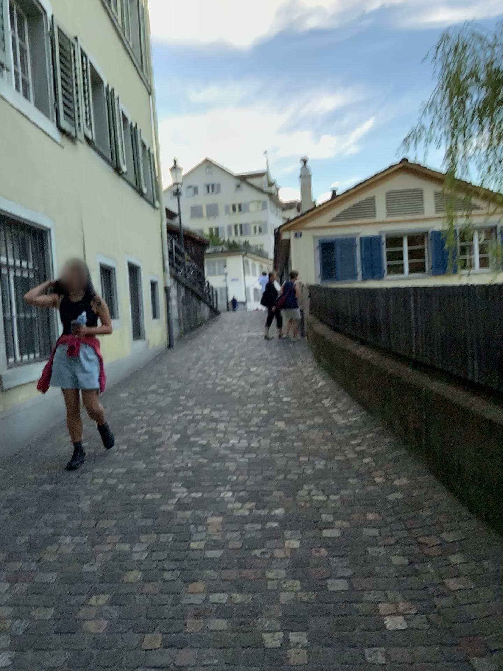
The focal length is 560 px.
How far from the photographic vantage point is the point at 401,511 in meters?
3.47

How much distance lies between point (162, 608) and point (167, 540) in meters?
0.67

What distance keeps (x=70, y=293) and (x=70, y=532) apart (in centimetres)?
197

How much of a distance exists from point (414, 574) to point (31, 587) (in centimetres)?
186

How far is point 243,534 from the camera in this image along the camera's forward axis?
323 cm

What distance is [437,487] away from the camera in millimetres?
3752

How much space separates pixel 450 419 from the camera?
3471 mm

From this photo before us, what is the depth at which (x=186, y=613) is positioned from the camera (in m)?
2.48

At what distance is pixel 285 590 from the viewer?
8.73ft

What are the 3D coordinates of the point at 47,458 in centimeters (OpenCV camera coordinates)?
(-167, 107, 463)

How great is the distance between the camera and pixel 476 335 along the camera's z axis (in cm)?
330

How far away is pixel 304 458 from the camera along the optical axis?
4.57m

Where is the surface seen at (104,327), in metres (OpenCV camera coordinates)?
(-1.19, 0.00, 4.62)

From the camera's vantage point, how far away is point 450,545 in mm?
3006

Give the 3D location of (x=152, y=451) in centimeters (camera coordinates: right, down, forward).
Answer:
(-85, 107, 489)

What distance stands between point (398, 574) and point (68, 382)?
2.82 meters

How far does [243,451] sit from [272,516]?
4.55 ft
